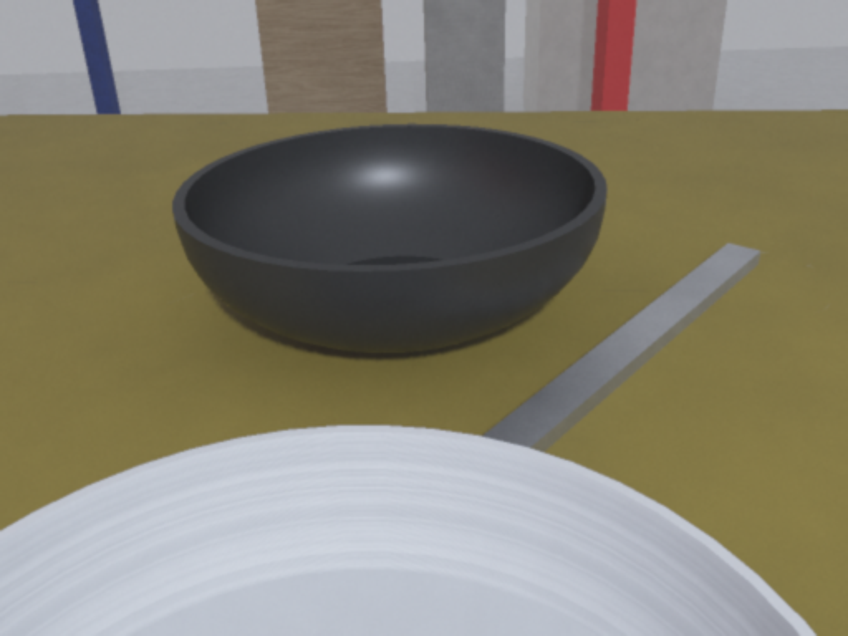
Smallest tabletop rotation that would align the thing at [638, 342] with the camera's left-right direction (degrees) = 50°
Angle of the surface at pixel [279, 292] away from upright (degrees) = 8°
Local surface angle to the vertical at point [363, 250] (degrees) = 62°
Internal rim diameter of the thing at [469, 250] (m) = 0.119 meters
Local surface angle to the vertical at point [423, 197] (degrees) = 43°
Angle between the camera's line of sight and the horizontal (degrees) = 28°
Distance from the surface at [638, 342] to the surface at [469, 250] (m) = 0.078 meters
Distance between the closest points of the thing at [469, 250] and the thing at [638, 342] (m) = 0.017 meters
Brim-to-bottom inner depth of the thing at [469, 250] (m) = 0.038 meters
